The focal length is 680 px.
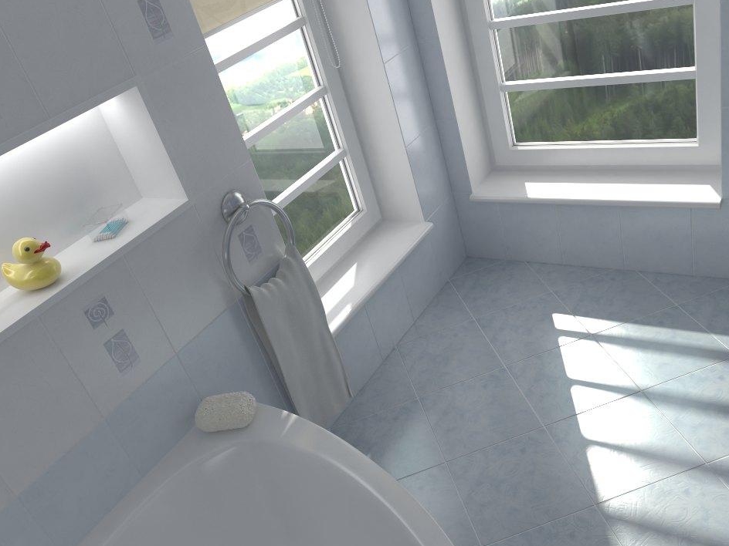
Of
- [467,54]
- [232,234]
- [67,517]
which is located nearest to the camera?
[67,517]

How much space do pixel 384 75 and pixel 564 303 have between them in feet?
3.65

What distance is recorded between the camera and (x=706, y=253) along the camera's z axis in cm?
251

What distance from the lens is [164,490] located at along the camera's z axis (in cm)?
176

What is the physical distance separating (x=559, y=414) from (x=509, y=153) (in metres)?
1.23

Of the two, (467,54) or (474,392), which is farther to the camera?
(467,54)

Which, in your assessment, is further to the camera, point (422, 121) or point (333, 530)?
point (422, 121)

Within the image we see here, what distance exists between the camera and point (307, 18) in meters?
2.43

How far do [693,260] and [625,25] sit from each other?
35.1 inches

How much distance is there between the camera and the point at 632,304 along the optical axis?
2.55m

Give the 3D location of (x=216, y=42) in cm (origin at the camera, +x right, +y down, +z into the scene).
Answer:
(-46, -72, 213)

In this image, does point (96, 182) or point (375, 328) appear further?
point (375, 328)

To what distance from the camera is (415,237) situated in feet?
8.98

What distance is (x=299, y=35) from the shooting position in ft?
7.95

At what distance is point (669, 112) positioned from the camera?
251 cm

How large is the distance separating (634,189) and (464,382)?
38.5 inches

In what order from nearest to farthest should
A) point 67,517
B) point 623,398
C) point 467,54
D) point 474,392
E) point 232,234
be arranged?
point 67,517 → point 232,234 → point 623,398 → point 474,392 → point 467,54

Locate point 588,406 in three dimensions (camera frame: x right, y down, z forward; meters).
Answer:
(0.72, 0.43, 2.18)

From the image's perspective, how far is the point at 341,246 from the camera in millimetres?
2697

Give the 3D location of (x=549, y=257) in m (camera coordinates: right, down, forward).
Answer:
(0.79, -0.07, 2.90)

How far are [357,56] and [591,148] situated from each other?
100 cm

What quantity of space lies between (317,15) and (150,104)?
3.21ft

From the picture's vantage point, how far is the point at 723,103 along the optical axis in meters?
2.19
